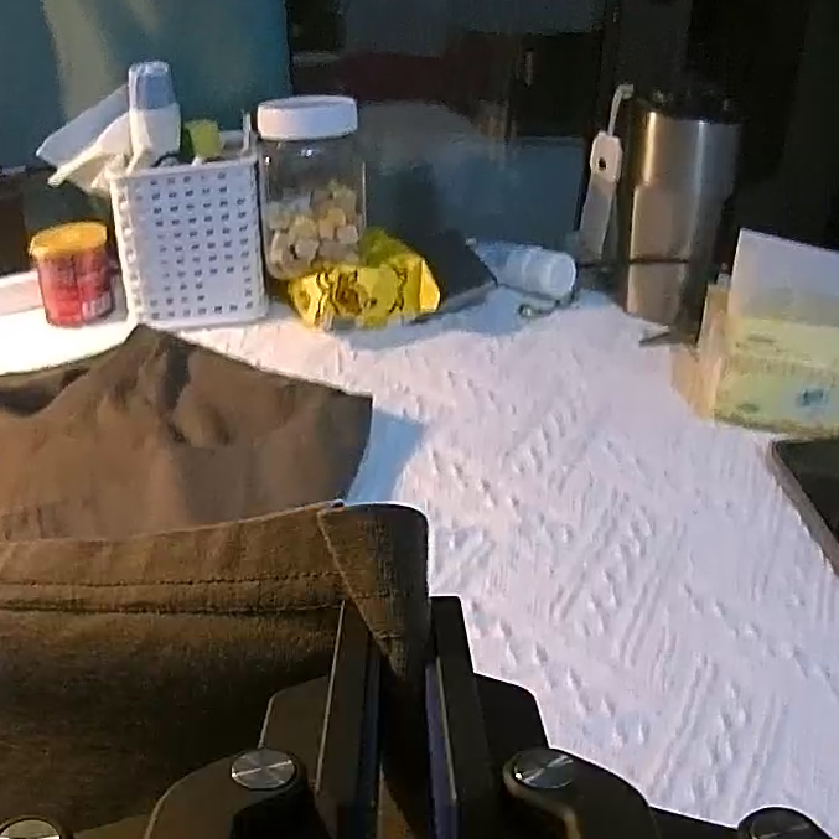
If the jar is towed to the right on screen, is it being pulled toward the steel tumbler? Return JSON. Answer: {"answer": "yes"}
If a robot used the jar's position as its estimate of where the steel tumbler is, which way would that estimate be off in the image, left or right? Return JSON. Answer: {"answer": "left"}
